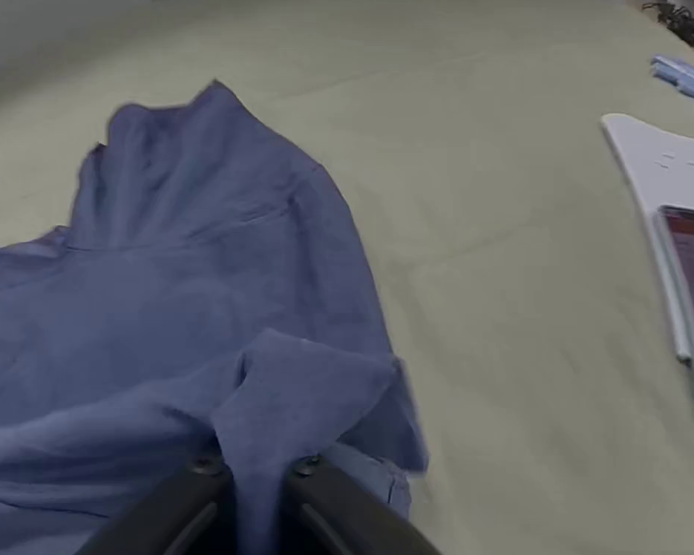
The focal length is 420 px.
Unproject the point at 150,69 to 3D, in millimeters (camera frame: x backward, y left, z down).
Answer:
(-435, 230, -258)

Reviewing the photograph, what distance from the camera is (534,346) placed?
222 mm

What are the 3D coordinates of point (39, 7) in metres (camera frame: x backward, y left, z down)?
(-0.803, 0.824, -0.779)

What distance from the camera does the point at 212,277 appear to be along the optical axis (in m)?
0.25

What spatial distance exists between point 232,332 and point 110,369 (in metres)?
0.08

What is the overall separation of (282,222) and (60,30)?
1196mm

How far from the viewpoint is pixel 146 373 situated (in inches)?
8.32

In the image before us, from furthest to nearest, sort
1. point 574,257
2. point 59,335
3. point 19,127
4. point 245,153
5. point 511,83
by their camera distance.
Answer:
point 19,127 > point 511,83 > point 245,153 > point 574,257 > point 59,335

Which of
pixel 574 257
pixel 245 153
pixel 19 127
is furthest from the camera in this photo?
pixel 19 127

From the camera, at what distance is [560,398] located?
0.20 metres

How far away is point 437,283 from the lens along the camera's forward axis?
0.25m

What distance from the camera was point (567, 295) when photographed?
238 millimetres

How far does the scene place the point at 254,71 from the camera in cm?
39.9

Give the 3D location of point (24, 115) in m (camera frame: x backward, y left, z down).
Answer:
(-0.418, 0.417, -0.220)

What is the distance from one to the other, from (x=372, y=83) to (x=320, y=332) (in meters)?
0.26

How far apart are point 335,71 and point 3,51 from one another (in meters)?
1.18

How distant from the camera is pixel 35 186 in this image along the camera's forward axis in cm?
32.0

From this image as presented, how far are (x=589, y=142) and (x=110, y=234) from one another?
39.2 cm

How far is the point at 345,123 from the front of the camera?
1.095 ft

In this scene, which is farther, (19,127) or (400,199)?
(19,127)

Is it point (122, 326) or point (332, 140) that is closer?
point (122, 326)

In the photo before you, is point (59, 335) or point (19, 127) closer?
point (59, 335)

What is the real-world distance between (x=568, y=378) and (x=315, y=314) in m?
0.14
